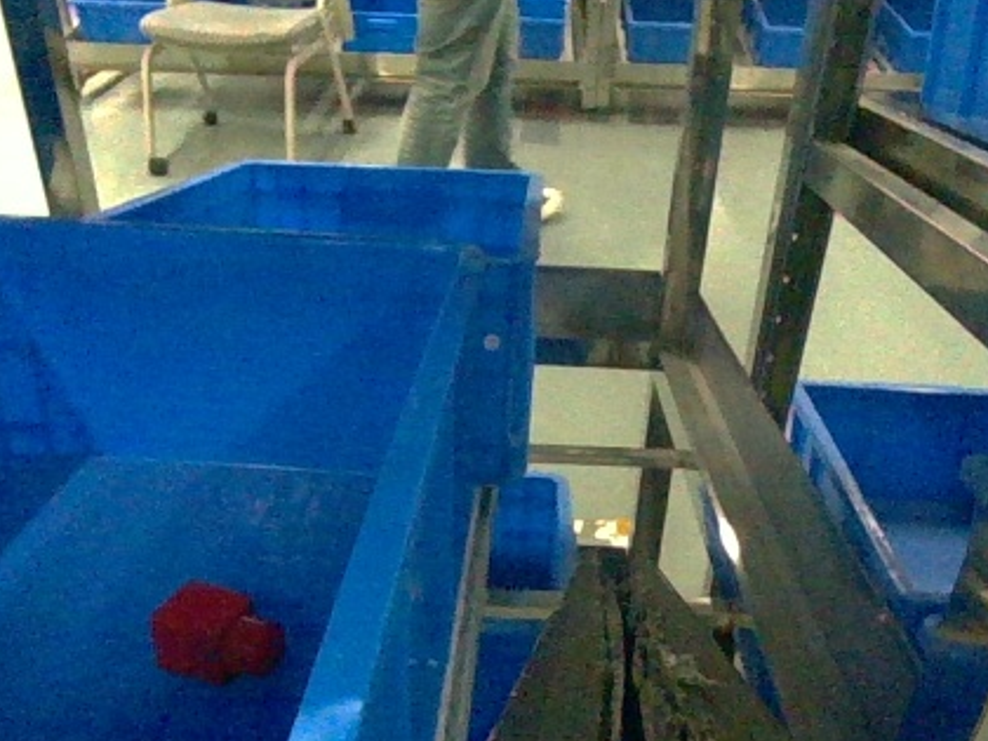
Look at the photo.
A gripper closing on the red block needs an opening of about 43 mm.
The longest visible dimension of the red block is 63 mm.
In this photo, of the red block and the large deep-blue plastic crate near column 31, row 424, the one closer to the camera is the red block.
